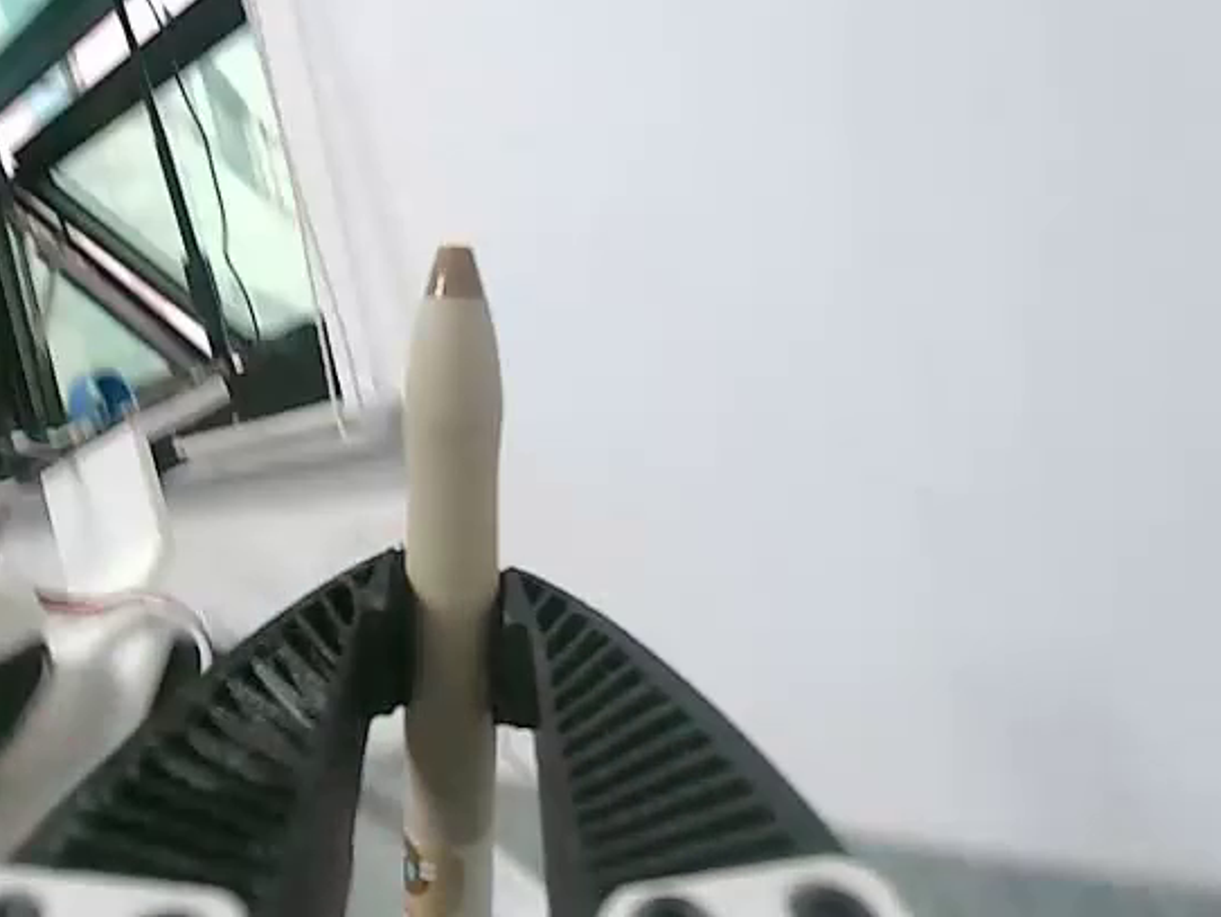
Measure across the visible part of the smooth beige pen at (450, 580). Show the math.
Physical span ≈ 1.1 cm
Opposite edges: (408, 580), (498, 580)
Span in pixels = 498 − 408 = 90 px
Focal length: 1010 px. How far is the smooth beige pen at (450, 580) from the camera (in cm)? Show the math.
Distance = focal length × physical span ÷ span in pixels = 1010 × 1.1 ÷ 90 = 12.3 cm
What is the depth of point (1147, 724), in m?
0.438
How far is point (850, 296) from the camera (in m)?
0.478
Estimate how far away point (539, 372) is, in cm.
60.5
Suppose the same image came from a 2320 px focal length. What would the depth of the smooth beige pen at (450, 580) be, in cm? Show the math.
Distance = focal length × physical span ÷ span in pixels = 2320 × 1.1 ÷ 90 = 28.4 cm
